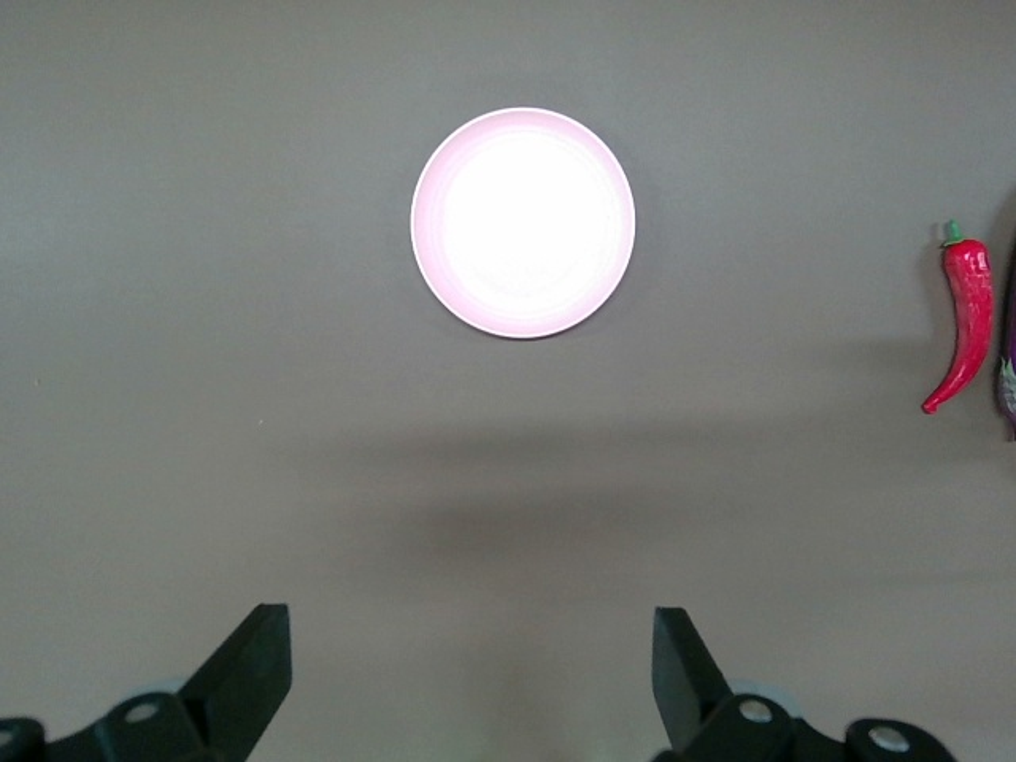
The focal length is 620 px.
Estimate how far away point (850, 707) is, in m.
0.632
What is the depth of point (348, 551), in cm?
61.5
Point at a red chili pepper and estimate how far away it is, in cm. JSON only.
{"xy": [964, 261], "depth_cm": 54.1}
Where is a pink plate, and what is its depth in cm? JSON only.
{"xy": [524, 210], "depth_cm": 55.1}
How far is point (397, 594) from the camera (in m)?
0.621
